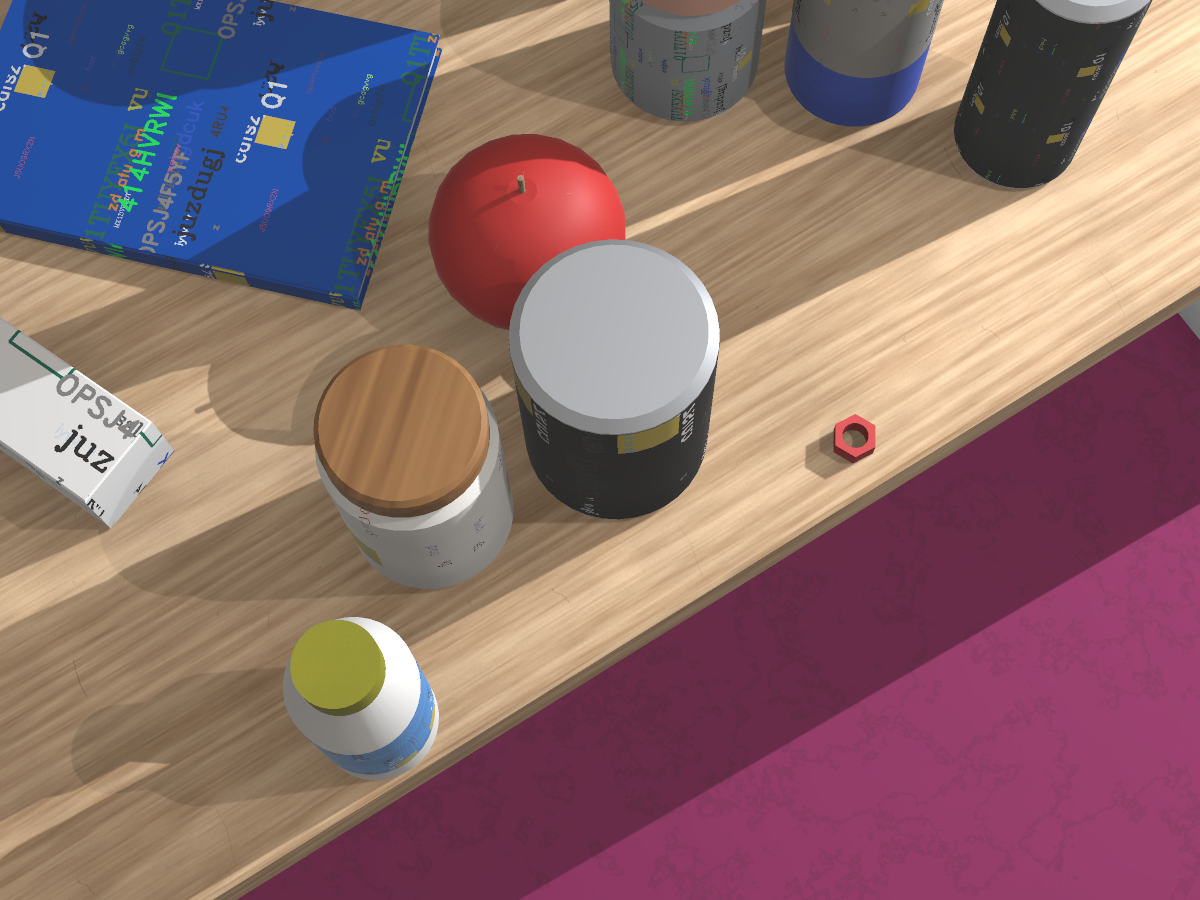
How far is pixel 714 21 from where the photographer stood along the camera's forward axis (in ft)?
2.206

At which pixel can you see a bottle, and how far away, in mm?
[361,697], 561 mm

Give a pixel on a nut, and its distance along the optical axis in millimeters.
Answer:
(857, 426), 693 millimeters

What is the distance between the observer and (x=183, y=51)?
748 millimetres

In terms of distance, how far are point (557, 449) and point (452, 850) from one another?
3.297 feet

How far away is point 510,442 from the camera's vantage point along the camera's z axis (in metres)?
0.698

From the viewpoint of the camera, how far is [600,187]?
668 millimetres

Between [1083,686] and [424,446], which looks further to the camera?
[1083,686]

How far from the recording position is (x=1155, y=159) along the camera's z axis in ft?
2.415

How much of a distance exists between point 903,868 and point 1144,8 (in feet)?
3.517

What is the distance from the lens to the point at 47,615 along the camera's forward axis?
678 mm

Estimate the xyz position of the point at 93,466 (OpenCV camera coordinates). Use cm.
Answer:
(-19.6, 0.6, 66.0)

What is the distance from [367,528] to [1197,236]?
37.5 cm

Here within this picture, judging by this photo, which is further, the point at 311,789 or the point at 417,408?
the point at 311,789

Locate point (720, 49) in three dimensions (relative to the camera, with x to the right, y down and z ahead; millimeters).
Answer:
(49, -162, 690)

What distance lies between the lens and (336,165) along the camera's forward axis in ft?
2.390

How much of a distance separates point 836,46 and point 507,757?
101.0 cm

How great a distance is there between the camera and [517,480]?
0.693m

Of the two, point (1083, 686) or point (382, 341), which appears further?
point (1083, 686)
